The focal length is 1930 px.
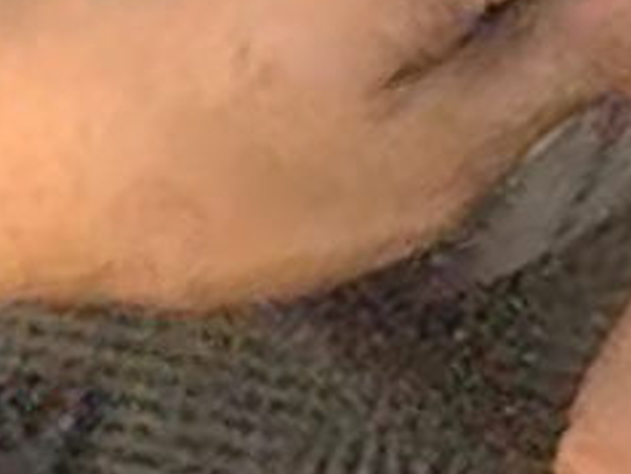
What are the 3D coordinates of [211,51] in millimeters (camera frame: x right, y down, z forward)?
(-16, -29, 306)

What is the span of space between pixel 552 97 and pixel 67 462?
61.3cm

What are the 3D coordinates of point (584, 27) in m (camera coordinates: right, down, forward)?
(0.044, -0.034, 0.323)

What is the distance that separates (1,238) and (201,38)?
0.150 feet

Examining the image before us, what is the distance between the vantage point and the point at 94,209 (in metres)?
0.309

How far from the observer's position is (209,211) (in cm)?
30.9

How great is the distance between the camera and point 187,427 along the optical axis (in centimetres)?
91.2

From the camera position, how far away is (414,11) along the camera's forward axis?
0.307 meters

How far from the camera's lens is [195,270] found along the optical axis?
1.034ft

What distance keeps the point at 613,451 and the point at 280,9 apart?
85 mm

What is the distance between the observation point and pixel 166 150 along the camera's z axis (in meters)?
0.304

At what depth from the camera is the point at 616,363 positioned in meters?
0.291

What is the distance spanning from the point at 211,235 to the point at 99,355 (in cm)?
61.6

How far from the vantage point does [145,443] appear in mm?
908

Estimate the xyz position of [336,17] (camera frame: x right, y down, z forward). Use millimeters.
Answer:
(3, -35, 305)

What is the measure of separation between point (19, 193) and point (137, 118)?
0.023 metres

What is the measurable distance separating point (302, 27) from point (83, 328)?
2.055ft

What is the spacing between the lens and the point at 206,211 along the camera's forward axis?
1.012ft
